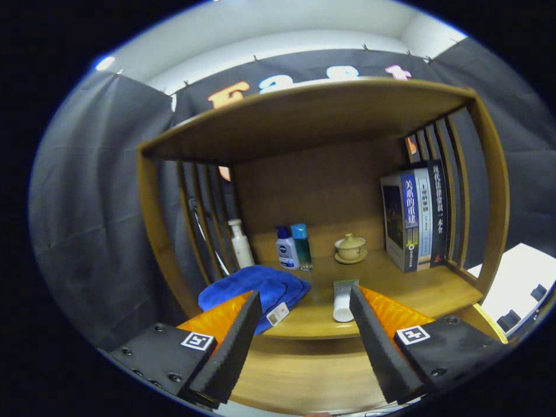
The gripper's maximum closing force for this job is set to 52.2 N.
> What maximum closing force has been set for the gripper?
The maximum closing force has been set to 52.2 N.
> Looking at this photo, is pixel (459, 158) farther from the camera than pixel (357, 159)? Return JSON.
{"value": false}
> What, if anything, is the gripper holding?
The gripper does not appear to be holding anything, as its fingers are apart.
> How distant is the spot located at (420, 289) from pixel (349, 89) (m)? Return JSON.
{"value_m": 0.422}
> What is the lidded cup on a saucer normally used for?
It is normally used for brewing and drinking tea.
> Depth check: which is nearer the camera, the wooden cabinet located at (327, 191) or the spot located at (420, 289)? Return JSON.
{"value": "spot located at (420, 289)"}
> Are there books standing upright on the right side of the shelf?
Yes, there are.
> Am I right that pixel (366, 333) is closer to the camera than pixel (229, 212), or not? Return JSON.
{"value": true}
